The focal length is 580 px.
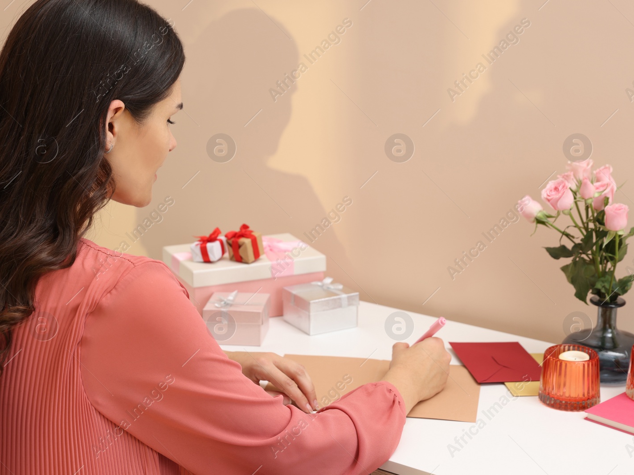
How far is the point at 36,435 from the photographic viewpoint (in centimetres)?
68

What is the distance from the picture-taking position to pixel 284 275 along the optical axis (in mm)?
1446

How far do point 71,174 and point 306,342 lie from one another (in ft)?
2.40

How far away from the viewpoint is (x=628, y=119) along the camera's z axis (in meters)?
1.16

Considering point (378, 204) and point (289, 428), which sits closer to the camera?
point (289, 428)

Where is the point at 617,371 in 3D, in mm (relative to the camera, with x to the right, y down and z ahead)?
(551, 246, 1064)

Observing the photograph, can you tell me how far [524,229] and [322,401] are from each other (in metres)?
0.65

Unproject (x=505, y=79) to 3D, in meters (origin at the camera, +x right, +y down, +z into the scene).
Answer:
(0.42, -0.36, 1.30)

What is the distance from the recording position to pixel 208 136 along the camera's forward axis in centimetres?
190

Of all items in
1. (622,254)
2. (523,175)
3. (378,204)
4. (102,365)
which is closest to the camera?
(102,365)

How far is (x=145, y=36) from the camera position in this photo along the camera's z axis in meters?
0.73

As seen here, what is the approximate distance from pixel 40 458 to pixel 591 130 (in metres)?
1.15

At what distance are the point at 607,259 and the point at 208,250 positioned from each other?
87cm

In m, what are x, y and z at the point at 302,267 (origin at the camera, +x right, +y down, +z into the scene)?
(-0.04, 0.08, 1.46)

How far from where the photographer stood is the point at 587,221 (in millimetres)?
1092

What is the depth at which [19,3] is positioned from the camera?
76.5 inches

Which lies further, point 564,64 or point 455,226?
point 455,226

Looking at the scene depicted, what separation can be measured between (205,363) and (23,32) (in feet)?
1.52

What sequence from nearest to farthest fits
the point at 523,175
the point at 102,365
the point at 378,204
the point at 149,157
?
1. the point at 102,365
2. the point at 149,157
3. the point at 523,175
4. the point at 378,204

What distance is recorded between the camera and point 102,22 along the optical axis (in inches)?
27.5

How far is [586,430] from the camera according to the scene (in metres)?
0.92

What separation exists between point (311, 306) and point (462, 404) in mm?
430

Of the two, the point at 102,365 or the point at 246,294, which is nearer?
the point at 102,365
